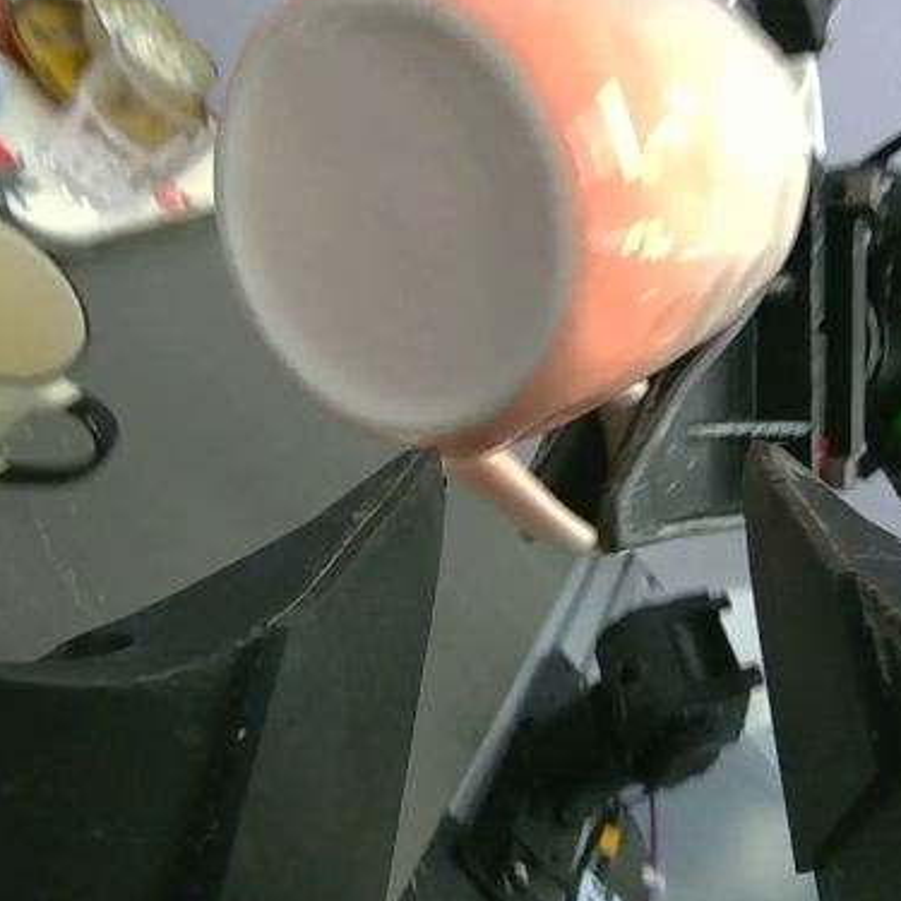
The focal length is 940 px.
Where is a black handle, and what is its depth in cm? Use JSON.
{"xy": [87, 412], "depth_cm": 37.4}
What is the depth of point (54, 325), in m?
0.383
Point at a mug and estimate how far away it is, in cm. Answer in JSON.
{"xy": [510, 171], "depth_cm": 13.3}
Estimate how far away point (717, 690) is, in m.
0.489
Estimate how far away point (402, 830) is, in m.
0.469
